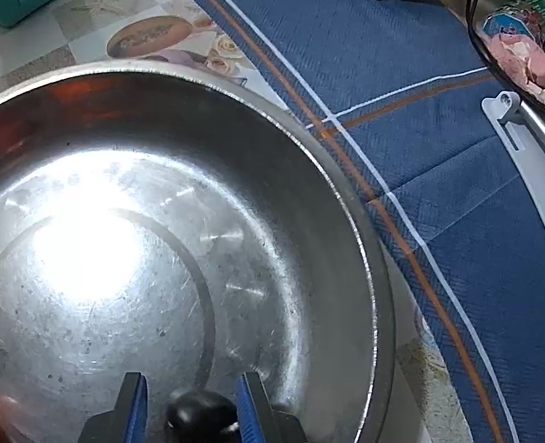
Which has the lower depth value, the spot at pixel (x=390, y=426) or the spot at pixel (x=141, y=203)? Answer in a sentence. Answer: Between the spot at pixel (x=390, y=426) and the spot at pixel (x=141, y=203), the lens is nearest to the spot at pixel (x=390, y=426).
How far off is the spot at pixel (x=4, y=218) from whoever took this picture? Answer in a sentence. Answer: In camera coordinates, the spot at pixel (x=4, y=218) has a depth of 149 mm.
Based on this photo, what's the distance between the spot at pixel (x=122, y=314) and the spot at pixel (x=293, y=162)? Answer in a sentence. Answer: The spot at pixel (x=122, y=314) and the spot at pixel (x=293, y=162) are 91 mm apart.
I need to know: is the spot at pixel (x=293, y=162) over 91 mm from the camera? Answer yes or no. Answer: yes
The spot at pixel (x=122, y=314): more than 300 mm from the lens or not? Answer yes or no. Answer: no
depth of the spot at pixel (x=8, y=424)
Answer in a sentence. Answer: The spot at pixel (x=8, y=424) lies at roughly 113 mm from the camera.
